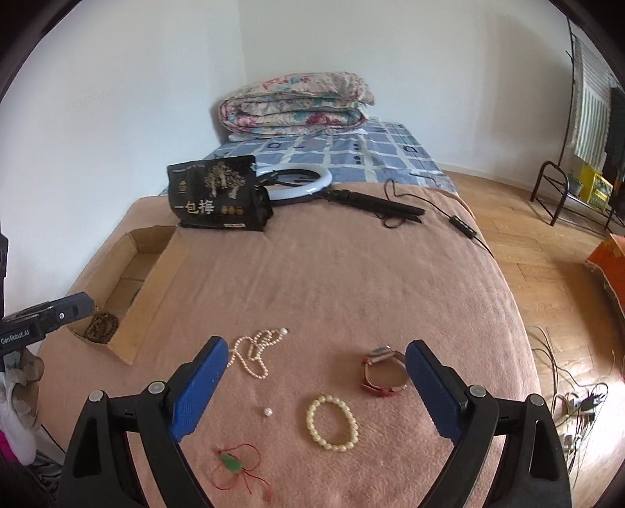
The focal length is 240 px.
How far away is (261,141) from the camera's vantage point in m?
1.010

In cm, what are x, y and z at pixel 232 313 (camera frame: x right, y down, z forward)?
(-11.7, 6.0, 32.7)

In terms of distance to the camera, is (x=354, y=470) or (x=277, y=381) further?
(x=277, y=381)

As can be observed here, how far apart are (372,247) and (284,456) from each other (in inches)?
13.50

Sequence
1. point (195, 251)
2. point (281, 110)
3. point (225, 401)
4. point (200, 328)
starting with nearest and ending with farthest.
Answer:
point (225, 401) < point (200, 328) < point (195, 251) < point (281, 110)

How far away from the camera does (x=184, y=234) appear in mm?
482

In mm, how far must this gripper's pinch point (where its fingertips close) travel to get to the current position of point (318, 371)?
156

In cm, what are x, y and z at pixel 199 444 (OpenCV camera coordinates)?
(-13.1, 19.7, 19.9)

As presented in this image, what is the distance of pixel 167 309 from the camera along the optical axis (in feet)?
1.099

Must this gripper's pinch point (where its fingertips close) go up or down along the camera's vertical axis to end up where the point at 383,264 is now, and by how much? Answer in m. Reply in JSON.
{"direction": "up", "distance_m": 0.048}

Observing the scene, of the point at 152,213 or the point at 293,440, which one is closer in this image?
the point at 293,440

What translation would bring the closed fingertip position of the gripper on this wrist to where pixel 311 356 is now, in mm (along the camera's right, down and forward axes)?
(-4, 65, 148)

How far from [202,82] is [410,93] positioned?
1.220 meters

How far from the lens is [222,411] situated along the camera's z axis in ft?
0.753

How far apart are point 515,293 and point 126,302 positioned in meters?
1.179

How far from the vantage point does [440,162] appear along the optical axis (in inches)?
56.42

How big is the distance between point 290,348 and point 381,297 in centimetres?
14.6

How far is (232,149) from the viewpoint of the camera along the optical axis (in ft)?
3.218

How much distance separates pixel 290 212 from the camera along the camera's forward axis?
503 millimetres

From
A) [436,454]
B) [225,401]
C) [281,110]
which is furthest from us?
[281,110]

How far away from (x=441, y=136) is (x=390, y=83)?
502 mm

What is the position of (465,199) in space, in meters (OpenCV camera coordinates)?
(0.887, -0.422, 1.164)

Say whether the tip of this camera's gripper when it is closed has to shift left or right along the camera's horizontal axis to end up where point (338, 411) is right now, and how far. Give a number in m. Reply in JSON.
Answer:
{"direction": "right", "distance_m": 0.025}

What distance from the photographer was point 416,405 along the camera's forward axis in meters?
0.222

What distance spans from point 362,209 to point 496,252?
79.1cm

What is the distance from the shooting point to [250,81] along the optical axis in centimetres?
119.2

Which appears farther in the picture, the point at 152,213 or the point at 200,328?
the point at 152,213
